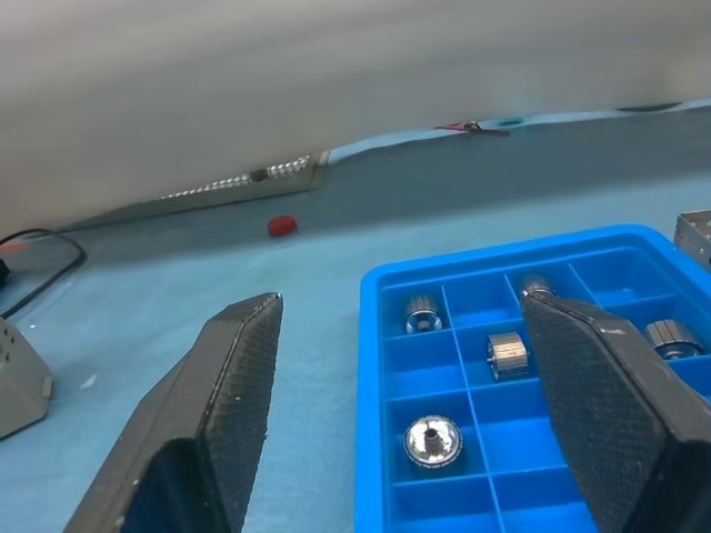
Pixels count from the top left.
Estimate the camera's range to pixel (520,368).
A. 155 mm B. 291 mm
B. 291 mm
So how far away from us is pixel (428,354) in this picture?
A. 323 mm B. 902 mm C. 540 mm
A. 323 mm
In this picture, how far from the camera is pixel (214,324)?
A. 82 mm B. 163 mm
A. 82 mm
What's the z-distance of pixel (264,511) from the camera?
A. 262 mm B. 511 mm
A. 262 mm
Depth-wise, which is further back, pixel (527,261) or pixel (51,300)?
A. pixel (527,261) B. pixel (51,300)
B. pixel (51,300)
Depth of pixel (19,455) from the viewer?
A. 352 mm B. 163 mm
A. 352 mm
